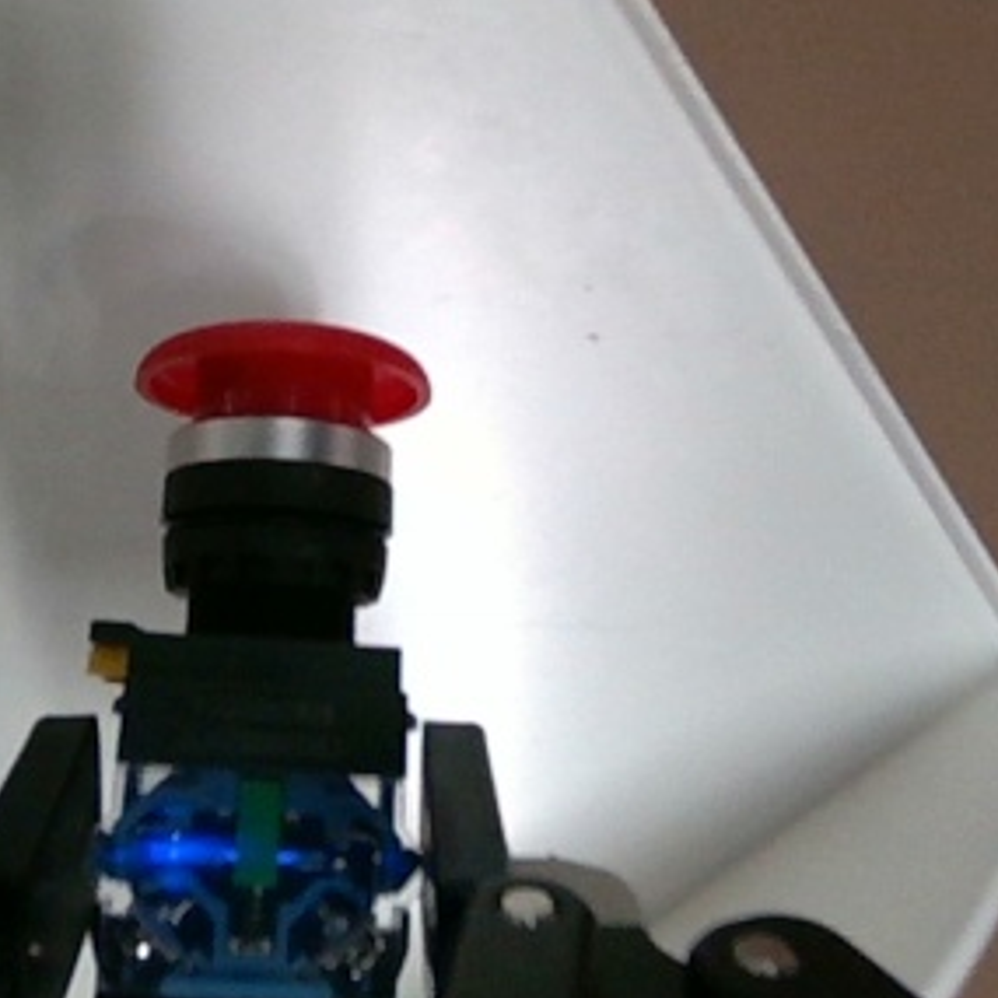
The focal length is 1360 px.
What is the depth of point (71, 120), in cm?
22.0
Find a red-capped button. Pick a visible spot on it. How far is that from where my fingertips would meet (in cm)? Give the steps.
Where the fingertips would meet: at (266, 803), depth ≈ 16.4 cm
Red-capped button: at (320, 372), depth ≈ 16.7 cm
Ahead = object depth - fingertip depth = 16.7 - 16.4 = 0.3 cm
Right of the fingertips ≈ 0.7 cm
Down from the fingertips ≈ -5.2 cm
Distance = √(ahead² + right² + down²) = √(0.3² + 0.7² + (-5.2)²) = 5.3 cm
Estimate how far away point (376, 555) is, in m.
0.16
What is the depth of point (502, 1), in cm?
22.9
